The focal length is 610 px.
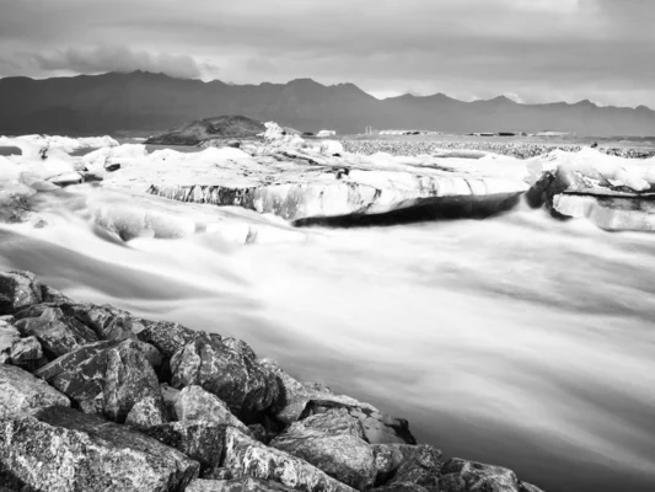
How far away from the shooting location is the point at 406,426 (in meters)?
5.78

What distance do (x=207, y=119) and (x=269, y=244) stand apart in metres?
65.9

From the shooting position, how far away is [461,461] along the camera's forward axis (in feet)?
14.2

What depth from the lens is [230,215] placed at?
11.4 meters

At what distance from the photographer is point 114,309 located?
690 centimetres

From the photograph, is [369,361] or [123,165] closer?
[369,361]

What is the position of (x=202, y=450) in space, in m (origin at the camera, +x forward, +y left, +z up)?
(3.80, 0.78, -1.28)

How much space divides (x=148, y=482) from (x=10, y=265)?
280 inches

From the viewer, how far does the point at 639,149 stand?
28183 millimetres

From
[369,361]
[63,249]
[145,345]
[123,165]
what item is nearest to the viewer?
[145,345]

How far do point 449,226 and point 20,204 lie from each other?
27.5 ft

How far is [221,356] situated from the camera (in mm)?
5127

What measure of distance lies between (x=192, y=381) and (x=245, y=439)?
129cm

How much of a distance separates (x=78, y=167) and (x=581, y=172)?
12635 mm

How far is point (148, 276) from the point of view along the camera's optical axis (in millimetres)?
9893

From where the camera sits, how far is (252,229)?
10982mm

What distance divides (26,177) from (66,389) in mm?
9406

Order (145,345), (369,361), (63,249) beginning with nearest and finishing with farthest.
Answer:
(145,345), (369,361), (63,249)

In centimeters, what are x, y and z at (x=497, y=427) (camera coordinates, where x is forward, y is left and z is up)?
(646, -178, -190)

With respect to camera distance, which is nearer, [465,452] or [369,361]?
[465,452]

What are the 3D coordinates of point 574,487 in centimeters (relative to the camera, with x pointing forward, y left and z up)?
(551, -221, -216)

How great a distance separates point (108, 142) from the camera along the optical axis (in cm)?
4864

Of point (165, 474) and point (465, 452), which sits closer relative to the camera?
point (165, 474)
